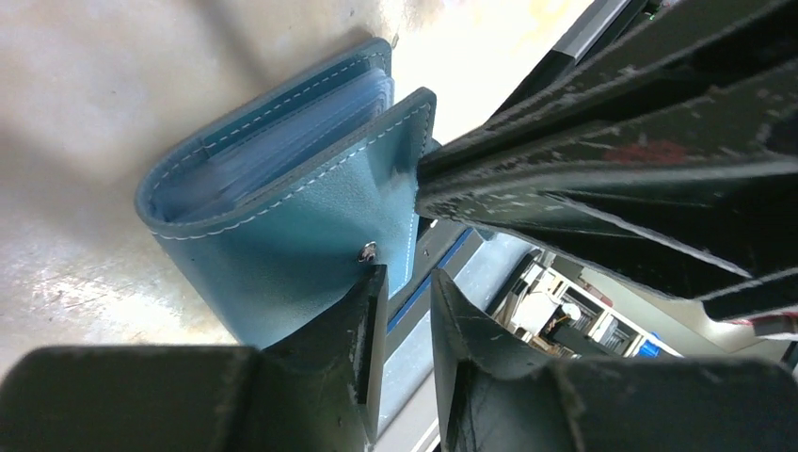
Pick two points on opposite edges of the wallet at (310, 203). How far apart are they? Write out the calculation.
Physical size: about 7.1 cm
Edge pixels: (183, 272), (431, 139)
Size in the image = sqrt((431 - 183)^2 + (272 - 139)^2) = 281 px
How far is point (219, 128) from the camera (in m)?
0.088
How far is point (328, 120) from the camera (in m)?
0.102
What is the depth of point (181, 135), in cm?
8.6
